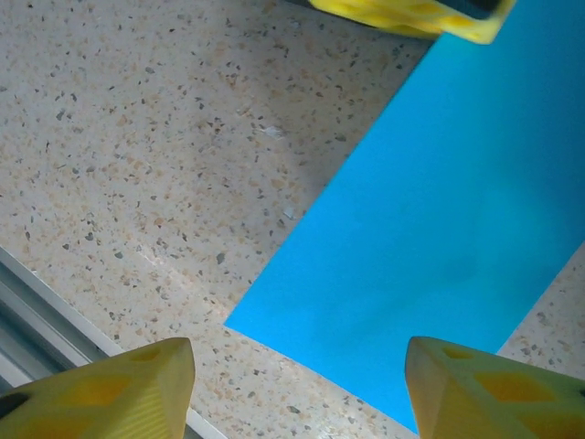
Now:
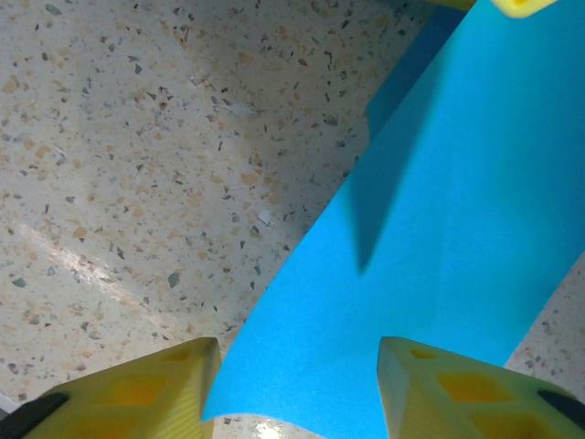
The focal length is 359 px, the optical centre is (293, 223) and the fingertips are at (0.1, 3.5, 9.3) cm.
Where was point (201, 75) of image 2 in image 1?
[244, 108]
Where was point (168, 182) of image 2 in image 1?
[219, 185]
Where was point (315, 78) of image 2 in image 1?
[329, 106]
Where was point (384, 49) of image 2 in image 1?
[384, 81]
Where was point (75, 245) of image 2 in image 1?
[155, 230]
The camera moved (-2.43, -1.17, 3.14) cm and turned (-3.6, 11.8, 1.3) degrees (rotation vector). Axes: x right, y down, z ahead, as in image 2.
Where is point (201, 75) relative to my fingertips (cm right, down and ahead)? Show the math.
Match in image 1: (244, 108)
Lens distortion: small
With the camera's turn undone = (244, 108) rotated by (3.6, -11.8, -1.3) degrees = (160, 78)
Disparity in x = 160 - 201 = -41 px
Pixels from centre = 160 - 293 = -133 px
Depth = (focal length * move right - pixels from centre * move ahead) / disparity = (359 * (-2.43) - (-133) * 3.14) / (-41) = (-872.37 - (-417.62)) / (-41) = -454.75 / (-41) = 11.1 cm
Right of the camera = (x - centre x) * depth / focal length = (201 - 293) * 11.1 / 359 = -2.8 cm
Down from the camera = (y - centre y) * depth / focal length = (75 - 223) * 11.1 / 359 = -4.6 cm
Offset = (right, down, depth) - fingertips = (-2.8, -4.6, 11.1) - (0.1, 3.5, 9.3) = (-2.9, -8.1, 1.8) cm
Would the fingertips close on that exact spot? no
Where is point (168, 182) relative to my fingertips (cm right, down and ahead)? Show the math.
Match in image 1: (219, 185)
Lens distortion: small
With the camera's turn undone = (219, 185) rotated by (3.6, -11.8, -1.3) degrees = (135, 161)
Disparity in x = 135 - 168 = -33 px
Pixels from centre = 135 - 293 = -158 px
Depth = (focal length * move right - pixels from centre * move ahead) / disparity = (359 * (-2.43) - (-158) * 3.14) / (-33) = (-872.37 - (-496.12)) / (-33) = -376.25 / (-33) = 11.4 cm
Right of the camera = (x - centre x) * depth / focal length = (168 - 293) * 11.4 / 359 = -4.0 cm
Down from the camera = (y - centre y) * depth / focal length = (182 - 223) * 11.4 / 359 = -1.3 cm
Offset = (right, down, depth) - fingertips = (-4.0, -1.3, 11.4) - (0.1, 3.5, 9.3) = (-4.1, -4.8, 2.1) cm
Would the fingertips close on that exact spot? no
